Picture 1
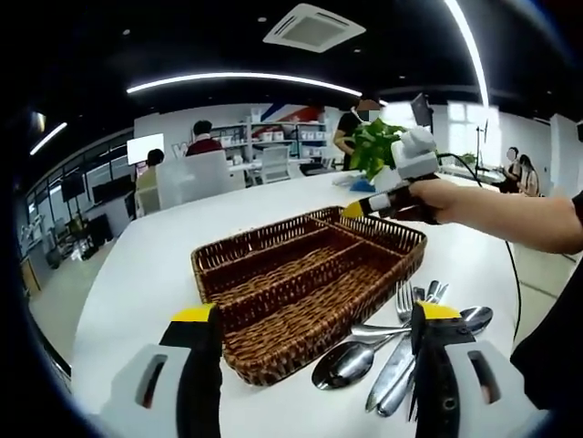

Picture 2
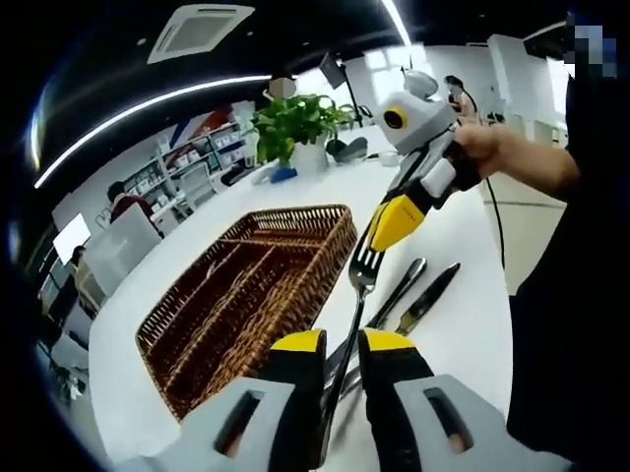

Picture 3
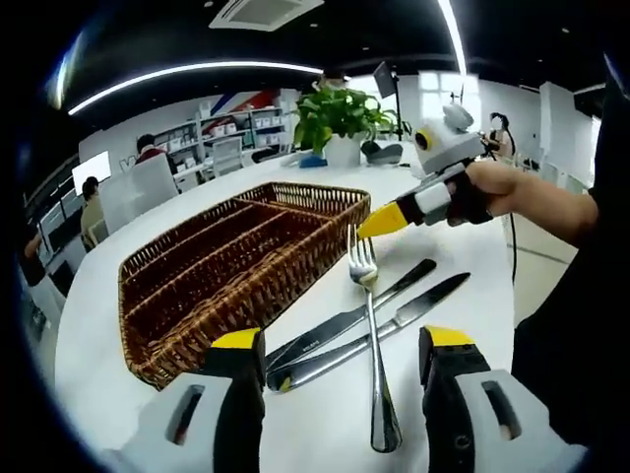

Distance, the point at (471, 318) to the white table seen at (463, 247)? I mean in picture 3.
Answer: 5 in
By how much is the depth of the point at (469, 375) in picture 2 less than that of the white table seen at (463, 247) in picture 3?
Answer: 5 in
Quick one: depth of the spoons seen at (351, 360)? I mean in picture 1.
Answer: 6 in
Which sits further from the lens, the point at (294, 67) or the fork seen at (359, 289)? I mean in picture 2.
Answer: The point at (294, 67)
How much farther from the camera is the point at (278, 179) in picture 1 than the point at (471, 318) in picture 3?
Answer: 104 in
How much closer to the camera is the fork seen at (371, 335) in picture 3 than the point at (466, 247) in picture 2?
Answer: 3 in
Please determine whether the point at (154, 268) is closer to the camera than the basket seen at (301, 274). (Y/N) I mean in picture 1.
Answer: N
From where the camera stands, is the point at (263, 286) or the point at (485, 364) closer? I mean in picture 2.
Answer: The point at (485, 364)
